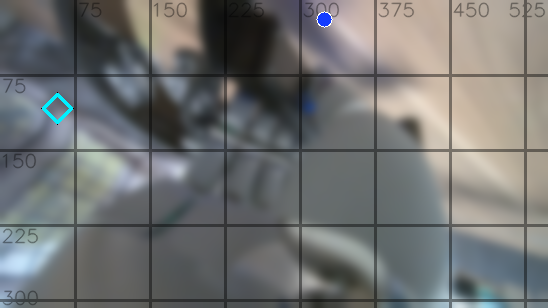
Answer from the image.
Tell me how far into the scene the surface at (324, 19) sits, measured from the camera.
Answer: 14.3 cm
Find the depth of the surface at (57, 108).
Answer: 50.9 cm
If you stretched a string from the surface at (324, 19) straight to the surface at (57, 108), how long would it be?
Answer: 72.3 cm
